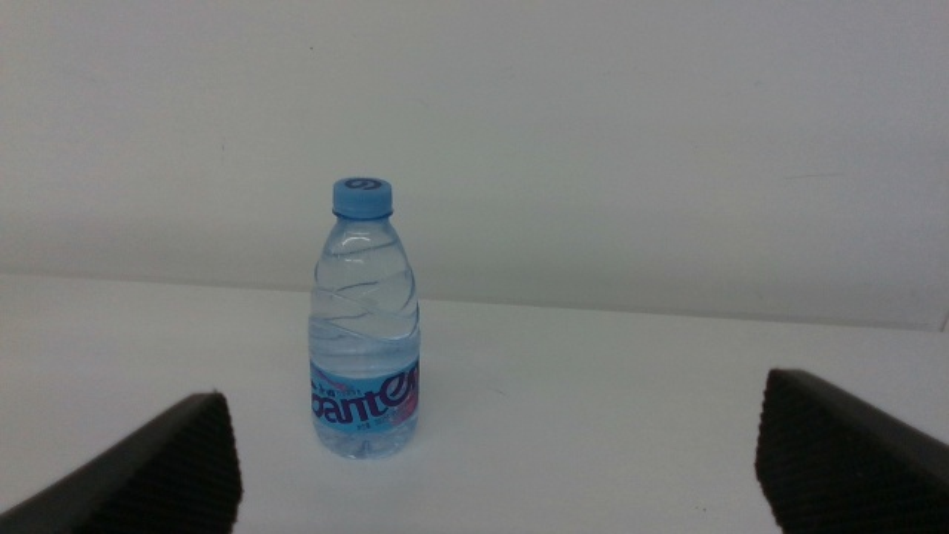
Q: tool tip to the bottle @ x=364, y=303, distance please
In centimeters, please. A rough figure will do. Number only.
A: 25
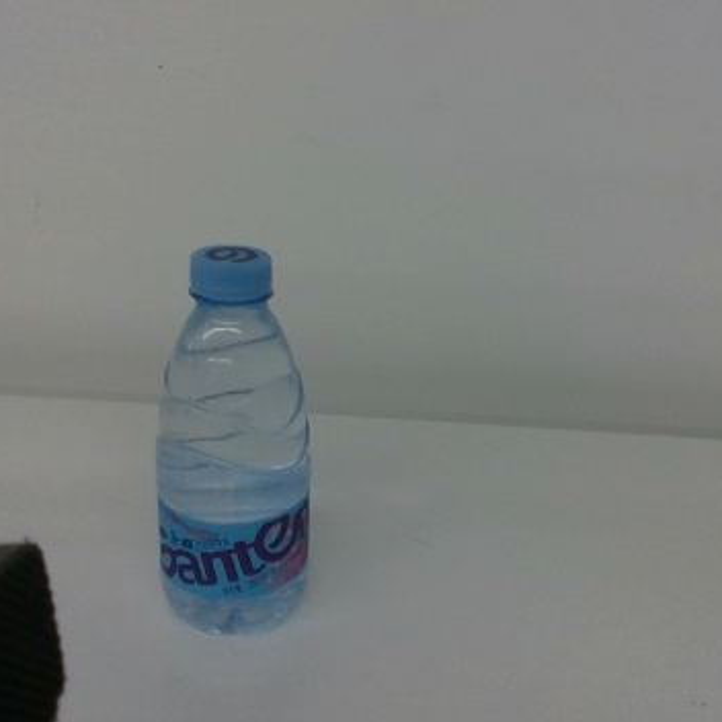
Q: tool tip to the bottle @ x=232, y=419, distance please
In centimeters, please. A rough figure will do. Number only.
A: 25
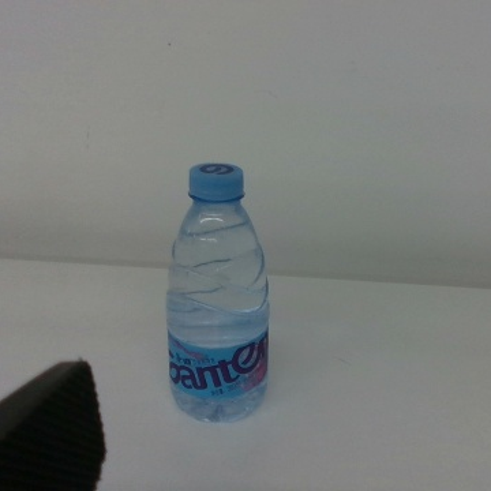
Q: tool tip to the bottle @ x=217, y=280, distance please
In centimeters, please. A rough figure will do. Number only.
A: 25
